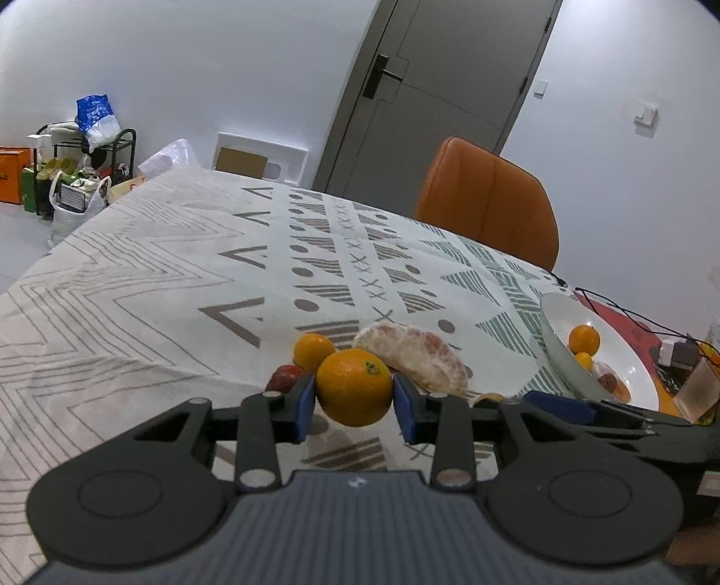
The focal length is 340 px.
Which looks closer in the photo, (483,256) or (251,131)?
(483,256)

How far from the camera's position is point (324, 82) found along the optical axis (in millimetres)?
1324

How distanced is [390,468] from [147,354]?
152 mm

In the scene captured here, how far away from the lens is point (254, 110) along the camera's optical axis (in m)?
1.365

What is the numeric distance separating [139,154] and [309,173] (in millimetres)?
940

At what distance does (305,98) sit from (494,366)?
1533 millimetres

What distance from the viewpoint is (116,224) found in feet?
0.816

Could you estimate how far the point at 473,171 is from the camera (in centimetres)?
73.3

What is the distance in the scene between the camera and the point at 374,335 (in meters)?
0.233

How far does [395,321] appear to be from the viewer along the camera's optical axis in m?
0.266

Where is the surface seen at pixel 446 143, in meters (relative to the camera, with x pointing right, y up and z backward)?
(0.206, 0.362, -0.692)

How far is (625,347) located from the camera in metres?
0.352

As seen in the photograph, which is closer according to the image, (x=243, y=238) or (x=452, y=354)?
(x=452, y=354)

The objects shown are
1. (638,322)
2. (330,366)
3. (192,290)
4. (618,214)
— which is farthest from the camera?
(618,214)

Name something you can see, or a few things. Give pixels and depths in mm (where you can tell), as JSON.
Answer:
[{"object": "orange chair", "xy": [491, 203], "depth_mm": 801}, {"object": "small box", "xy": [674, 356]}, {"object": "reddish fruit", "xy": [285, 379]}, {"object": "patterned cloth", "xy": [179, 279], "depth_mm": 223}, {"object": "large orange", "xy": [354, 388], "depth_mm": 133}]

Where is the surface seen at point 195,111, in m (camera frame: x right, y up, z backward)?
(-0.786, 0.925, -1.308)

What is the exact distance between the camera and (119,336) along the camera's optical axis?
0.541 feet

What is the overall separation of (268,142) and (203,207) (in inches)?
51.92
